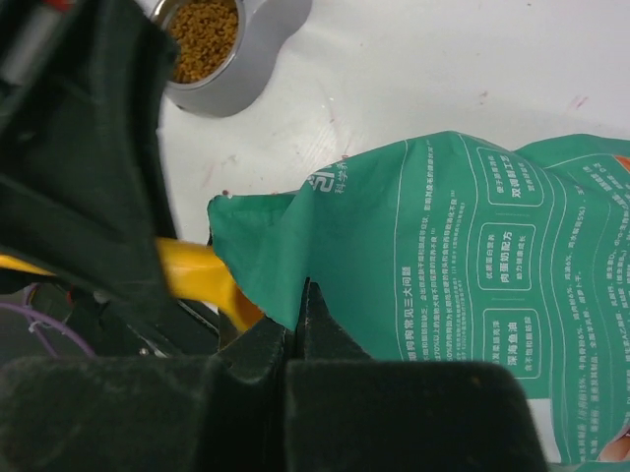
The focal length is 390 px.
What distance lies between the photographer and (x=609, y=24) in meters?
0.35

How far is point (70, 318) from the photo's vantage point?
1.772 feet

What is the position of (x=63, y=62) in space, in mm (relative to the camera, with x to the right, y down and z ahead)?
(-84, -58, 127)

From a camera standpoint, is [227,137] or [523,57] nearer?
[523,57]

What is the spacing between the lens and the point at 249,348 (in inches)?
3.33

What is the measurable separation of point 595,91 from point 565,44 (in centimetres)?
5.4

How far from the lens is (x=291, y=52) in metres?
0.45

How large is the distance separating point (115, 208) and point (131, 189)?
0.01 metres

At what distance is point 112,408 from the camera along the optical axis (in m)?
0.03

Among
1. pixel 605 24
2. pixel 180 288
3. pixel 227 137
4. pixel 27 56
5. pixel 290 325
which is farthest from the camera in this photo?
pixel 227 137

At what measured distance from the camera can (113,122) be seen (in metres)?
0.13

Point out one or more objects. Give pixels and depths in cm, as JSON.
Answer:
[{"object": "scoop", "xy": [202, 270], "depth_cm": 15.6}, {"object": "bowl", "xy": [238, 88], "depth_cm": 44.2}]

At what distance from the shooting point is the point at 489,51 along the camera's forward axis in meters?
0.38

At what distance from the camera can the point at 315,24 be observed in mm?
444

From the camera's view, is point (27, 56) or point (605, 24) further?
point (605, 24)

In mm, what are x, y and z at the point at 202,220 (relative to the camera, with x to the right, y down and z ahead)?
(-143, -22, 480)

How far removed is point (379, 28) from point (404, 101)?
9.0 centimetres

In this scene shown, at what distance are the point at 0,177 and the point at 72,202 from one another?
22mm
